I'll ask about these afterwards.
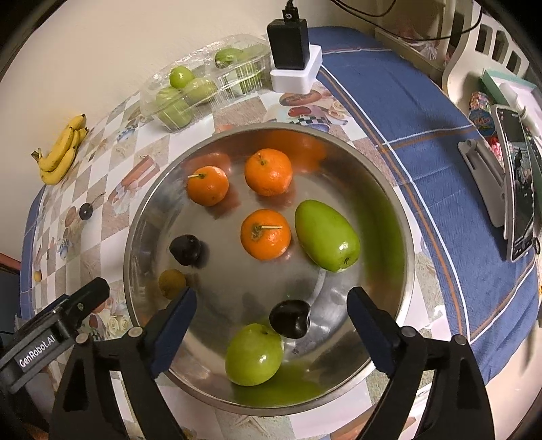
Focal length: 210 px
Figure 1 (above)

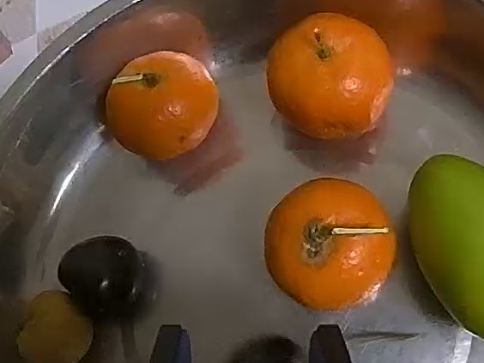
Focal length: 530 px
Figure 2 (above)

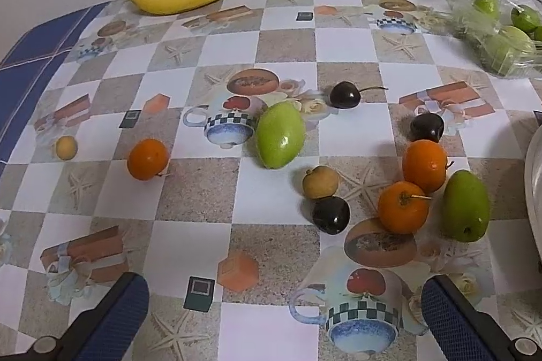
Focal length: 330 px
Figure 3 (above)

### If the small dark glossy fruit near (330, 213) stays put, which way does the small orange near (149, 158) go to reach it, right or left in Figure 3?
right

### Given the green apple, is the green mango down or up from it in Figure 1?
up

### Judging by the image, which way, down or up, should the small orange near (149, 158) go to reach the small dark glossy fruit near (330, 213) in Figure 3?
down

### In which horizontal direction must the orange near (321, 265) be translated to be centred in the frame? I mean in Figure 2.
left

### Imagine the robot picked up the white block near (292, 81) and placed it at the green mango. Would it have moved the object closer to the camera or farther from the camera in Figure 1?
closer

